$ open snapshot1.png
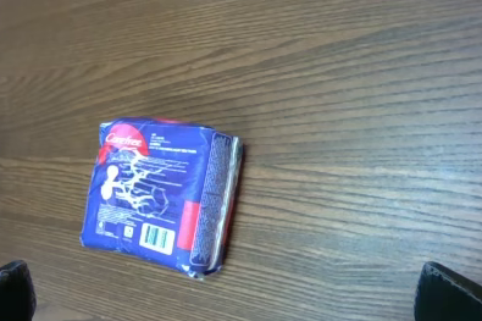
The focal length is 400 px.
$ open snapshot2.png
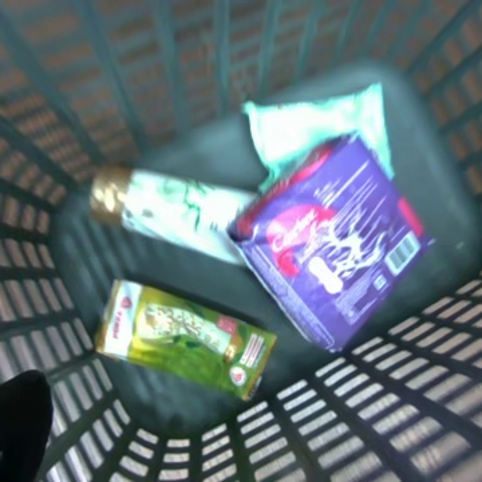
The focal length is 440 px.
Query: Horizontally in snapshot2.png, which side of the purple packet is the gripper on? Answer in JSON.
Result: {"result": "left"}
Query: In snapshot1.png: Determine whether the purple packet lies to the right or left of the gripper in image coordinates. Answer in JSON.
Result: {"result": "left"}
